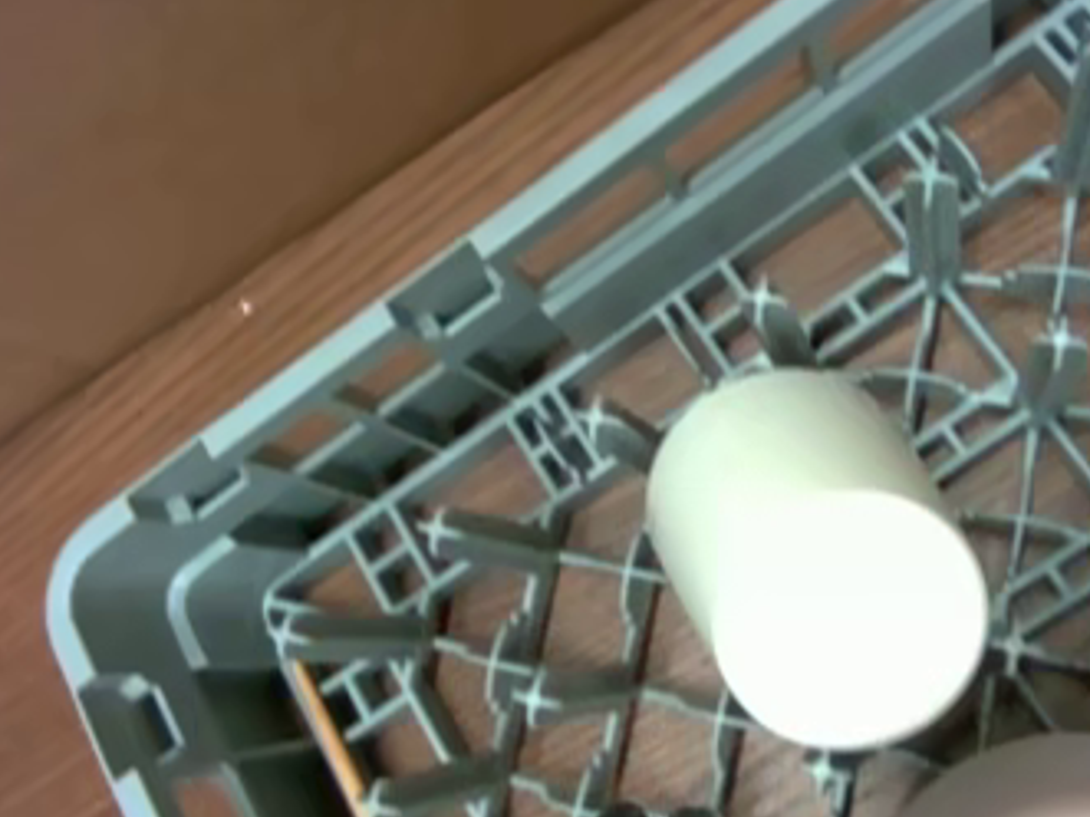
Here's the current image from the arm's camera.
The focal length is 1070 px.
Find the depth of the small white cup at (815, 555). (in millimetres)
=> 209
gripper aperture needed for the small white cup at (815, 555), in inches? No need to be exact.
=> 2
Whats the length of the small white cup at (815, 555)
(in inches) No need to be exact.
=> 3
